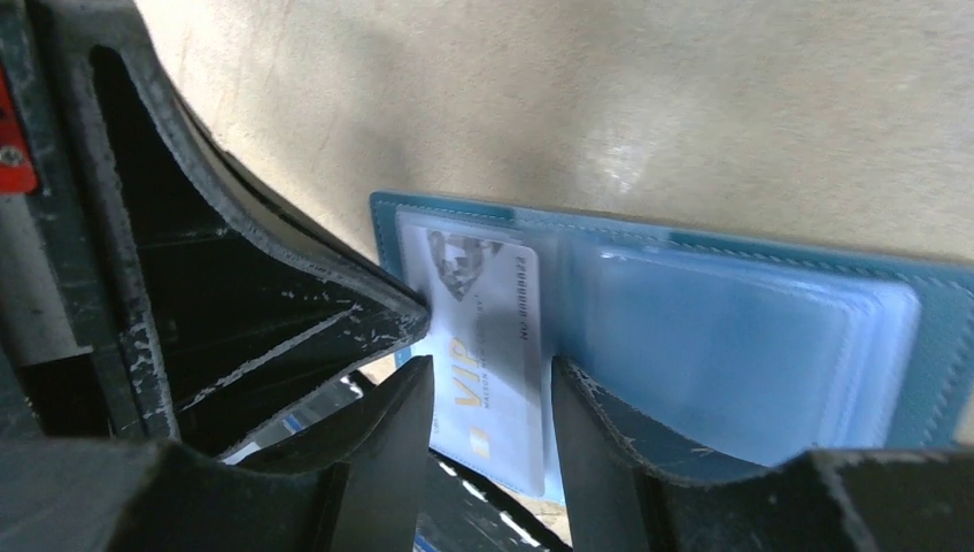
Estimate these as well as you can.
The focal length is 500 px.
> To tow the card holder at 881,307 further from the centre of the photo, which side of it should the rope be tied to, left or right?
right
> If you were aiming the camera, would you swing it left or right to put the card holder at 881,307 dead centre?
right
